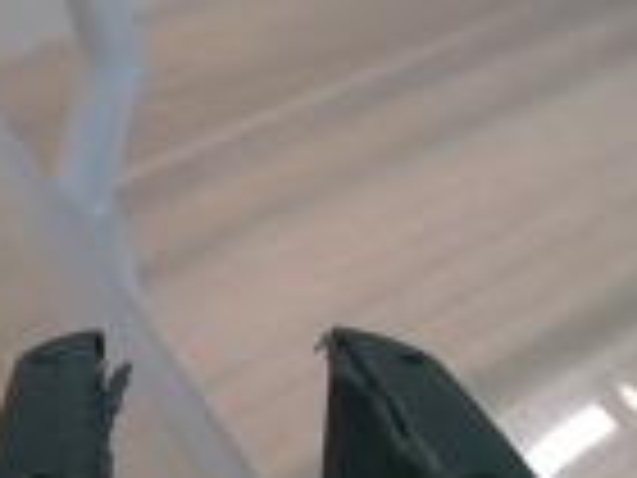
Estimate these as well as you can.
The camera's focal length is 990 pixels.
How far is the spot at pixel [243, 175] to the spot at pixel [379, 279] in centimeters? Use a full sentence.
The distance from the spot at pixel [243, 175] to the spot at pixel [379, 279] is 4.9 centimeters.
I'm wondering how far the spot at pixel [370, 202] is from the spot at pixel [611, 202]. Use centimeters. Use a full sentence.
The distance from the spot at pixel [611, 202] to the spot at pixel [370, 202] is 6.4 centimeters.
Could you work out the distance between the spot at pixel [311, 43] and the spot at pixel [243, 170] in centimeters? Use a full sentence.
In the real scene, the spot at pixel [311, 43] and the spot at pixel [243, 170] are separated by 5.9 centimeters, point to point.
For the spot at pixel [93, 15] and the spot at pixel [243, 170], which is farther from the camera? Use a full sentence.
Of the two, the spot at pixel [93, 15] and the spot at pixel [243, 170], the farther is the spot at pixel [243, 170].
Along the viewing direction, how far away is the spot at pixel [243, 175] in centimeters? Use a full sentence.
In this image, the depth of the spot at pixel [243, 175] is roughly 27.6 centimeters.
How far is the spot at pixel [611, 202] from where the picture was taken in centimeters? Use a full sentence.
The camera is separated from the spot at pixel [611, 202] by 28.7 centimeters.
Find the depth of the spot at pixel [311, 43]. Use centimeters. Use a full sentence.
Measured from the camera, the spot at pixel [311, 43] is 31.7 centimeters away.
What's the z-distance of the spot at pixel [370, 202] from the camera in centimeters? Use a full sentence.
The z-distance from the camera to the spot at pixel [370, 202] is 27.6 centimeters.
